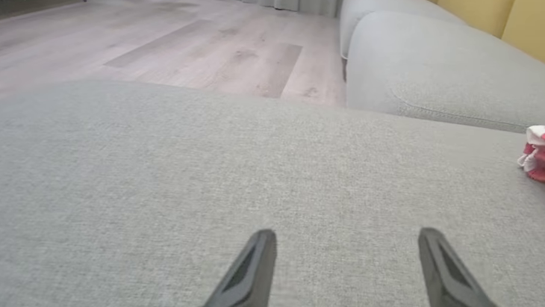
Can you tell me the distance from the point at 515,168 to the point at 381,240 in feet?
0.595

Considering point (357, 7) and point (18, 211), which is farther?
point (357, 7)

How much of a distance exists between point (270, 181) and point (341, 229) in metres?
0.066

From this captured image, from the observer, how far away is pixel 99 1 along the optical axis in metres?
2.932

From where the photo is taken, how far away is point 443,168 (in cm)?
28.6

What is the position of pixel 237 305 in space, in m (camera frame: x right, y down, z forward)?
(-0.007, 0.032, 0.076)

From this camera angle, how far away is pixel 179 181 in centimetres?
25.8

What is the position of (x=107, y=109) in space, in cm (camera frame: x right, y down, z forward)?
(-14.6, -3.8, 37.2)

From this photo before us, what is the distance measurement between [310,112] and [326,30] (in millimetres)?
2754

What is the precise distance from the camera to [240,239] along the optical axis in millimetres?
207

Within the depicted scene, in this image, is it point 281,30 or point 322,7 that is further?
point 322,7

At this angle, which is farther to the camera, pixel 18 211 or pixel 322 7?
pixel 322 7

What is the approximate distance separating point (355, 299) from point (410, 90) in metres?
0.539

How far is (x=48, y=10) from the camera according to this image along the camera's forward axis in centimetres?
249.3

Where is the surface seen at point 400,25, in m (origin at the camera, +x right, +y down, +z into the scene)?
(0.392, -0.392, 1.131)

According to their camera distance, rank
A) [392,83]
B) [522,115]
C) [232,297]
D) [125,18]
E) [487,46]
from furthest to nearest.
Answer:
[125,18]
[487,46]
[392,83]
[522,115]
[232,297]

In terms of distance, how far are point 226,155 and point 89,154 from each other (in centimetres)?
9.5

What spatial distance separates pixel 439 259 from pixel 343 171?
0.193 meters

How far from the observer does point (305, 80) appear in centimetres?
179.5

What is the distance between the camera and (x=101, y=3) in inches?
113.78

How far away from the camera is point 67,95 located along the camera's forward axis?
0.409 meters

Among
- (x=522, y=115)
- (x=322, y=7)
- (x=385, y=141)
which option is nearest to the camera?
(x=385, y=141)

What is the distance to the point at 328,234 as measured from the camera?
21.2 centimetres
